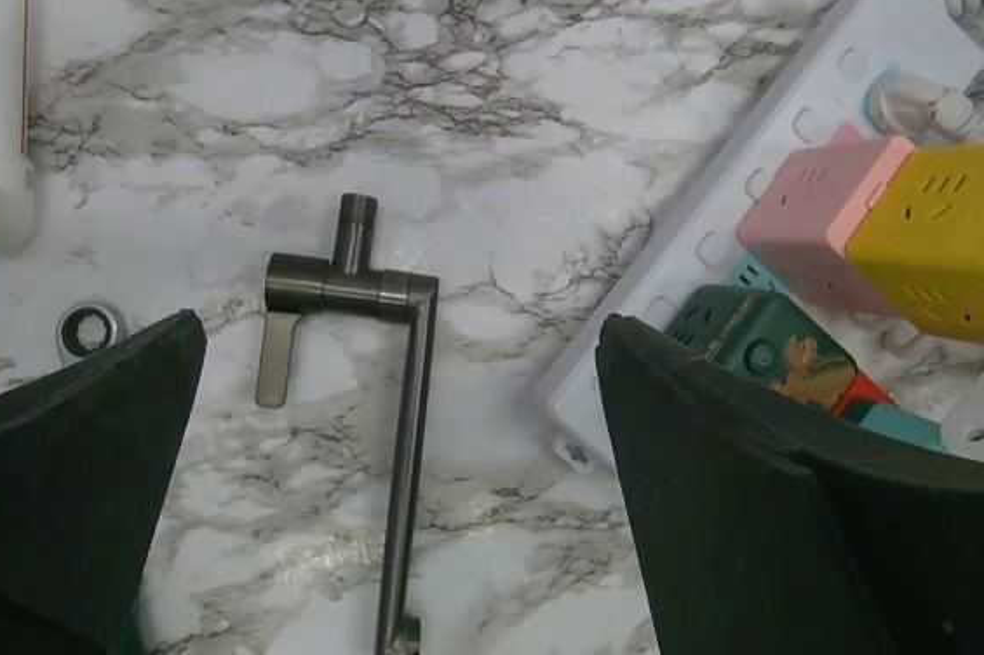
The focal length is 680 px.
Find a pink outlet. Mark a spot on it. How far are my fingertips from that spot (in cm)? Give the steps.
Where the fingertips would meet: at (402, 331), depth ≈ 14.9 cm
Pink outlet: at (807, 215), depth ≈ 29.9 cm
Ahead = object depth - fingertip depth = 29.9 - 14.9 = 15.0 cm
Right of the fingertips ≈ 17.2 cm
Down from the fingertips ≈ -3.2 cm
Distance = √(ahead² + right² + down²) = √(15.0² + 17.2² + (-3.2)²) = 23.0 cm
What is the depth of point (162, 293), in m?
0.365
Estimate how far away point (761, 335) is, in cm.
27.8
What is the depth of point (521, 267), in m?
0.373
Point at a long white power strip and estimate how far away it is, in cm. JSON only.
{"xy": [885, 27], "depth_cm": 35.4}
